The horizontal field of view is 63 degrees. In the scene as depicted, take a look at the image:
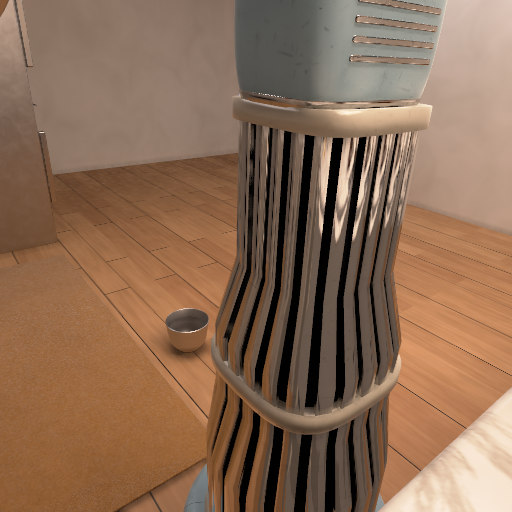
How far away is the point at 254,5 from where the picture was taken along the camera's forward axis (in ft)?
1.531

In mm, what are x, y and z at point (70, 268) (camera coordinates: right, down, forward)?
(-1064, 72, 2397)

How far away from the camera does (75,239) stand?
2.803 meters

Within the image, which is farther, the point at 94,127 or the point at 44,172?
the point at 94,127

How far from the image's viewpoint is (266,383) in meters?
0.607

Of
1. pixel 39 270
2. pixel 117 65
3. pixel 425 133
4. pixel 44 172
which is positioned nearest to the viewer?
pixel 39 270

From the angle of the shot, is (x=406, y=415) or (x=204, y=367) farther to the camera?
(x=204, y=367)

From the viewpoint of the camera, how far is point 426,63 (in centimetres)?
51.6

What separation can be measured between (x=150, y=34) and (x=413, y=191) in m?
3.112

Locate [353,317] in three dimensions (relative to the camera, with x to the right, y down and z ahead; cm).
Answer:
(13.7, 8.6, 58.7)

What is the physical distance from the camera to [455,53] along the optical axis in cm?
315.7

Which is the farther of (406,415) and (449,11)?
(449,11)

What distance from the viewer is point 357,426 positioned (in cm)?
66.3

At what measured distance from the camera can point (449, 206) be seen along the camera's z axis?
347.8cm

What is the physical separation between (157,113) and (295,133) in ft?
15.130

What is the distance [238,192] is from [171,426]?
1058mm

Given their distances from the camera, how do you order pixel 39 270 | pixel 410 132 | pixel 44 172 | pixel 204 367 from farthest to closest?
pixel 44 172 > pixel 39 270 > pixel 204 367 > pixel 410 132

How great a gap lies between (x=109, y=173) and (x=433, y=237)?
3213 millimetres

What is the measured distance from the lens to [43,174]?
8.341 feet

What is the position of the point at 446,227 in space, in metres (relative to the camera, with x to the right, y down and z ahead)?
(1.488, -0.223, 3.264)

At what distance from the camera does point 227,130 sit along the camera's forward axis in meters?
5.350

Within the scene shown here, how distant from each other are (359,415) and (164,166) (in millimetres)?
4448

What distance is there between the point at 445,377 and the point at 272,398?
4.390 ft
